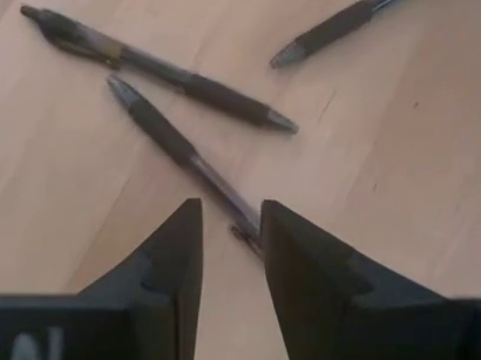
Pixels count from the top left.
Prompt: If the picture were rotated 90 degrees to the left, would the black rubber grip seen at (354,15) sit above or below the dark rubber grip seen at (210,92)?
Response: Above.

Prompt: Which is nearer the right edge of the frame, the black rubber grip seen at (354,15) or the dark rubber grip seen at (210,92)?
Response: The black rubber grip.

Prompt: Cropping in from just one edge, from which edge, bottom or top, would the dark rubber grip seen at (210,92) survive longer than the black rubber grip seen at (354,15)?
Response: Top.

